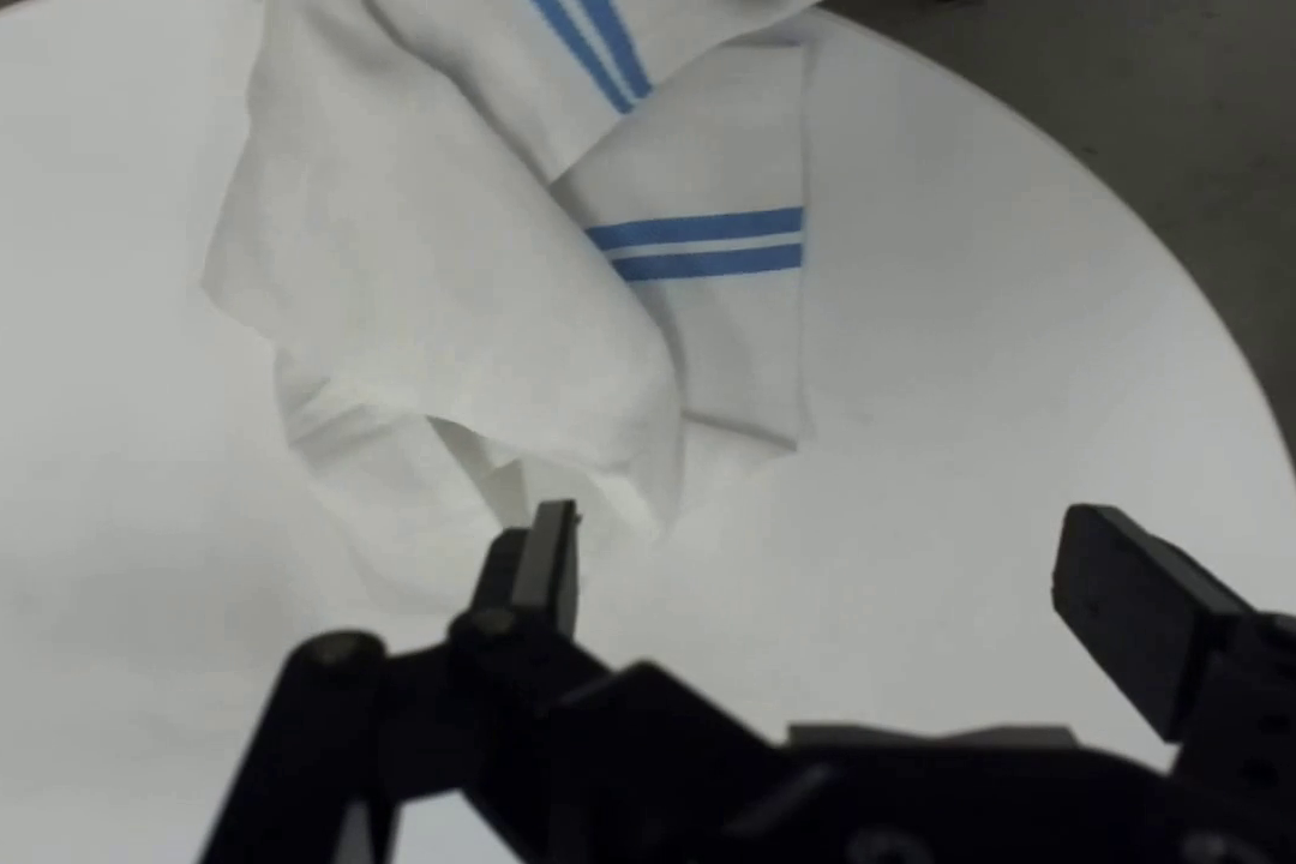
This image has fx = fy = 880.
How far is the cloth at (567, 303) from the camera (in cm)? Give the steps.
Real span ≈ 22.7 cm
Endpoints: (215, 302), (794, 305)
Apparent span = √((794 − 215)² + (305 − 302)²) = 579 px
Distance = focal length × real span / apparent span = 880 × 22.7 / 579 = 34.5 cm
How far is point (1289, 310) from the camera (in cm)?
108.5
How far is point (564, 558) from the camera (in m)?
0.136
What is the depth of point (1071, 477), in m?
0.389
